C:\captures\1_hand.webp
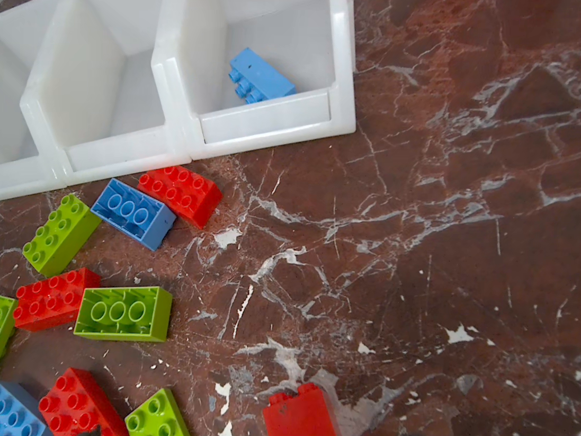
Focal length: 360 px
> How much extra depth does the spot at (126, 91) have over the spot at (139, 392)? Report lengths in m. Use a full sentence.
Seen from the camera, the spot at (126, 91) lies further off than the spot at (139, 392) by about 0.139 metres.
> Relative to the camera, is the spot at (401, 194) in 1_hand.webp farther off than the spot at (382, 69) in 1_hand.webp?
nope
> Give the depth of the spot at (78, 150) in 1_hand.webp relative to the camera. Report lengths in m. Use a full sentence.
The range from the camera to the spot at (78, 150) in 1_hand.webp is 0.277 metres.
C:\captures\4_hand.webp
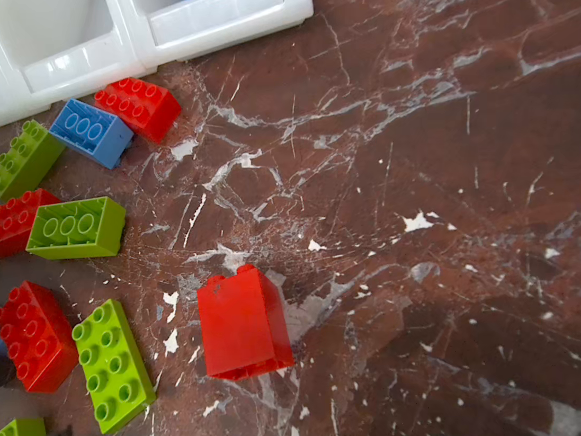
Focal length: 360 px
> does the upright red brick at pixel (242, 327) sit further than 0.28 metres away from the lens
nope
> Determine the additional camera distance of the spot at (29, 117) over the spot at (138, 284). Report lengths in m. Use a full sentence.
With the spot at (138, 284) set to zero depth, the spot at (29, 117) sits at 0.111 metres.
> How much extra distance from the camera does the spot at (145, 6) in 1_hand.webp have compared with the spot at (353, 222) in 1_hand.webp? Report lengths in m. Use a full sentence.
The depth gap between the spot at (353, 222) in 1_hand.webp and the farther spot at (145, 6) in 1_hand.webp is 0.098 metres.
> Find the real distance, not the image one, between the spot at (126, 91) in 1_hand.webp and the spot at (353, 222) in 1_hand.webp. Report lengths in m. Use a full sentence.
In the real scene, the spot at (126, 91) in 1_hand.webp and the spot at (353, 222) in 1_hand.webp are separated by 0.272 metres, point to point.
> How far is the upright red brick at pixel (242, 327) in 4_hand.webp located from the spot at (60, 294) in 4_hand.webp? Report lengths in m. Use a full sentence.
Going straight from the upright red brick at pixel (242, 327) in 4_hand.webp to the spot at (60, 294) in 4_hand.webp covers 0.160 metres.
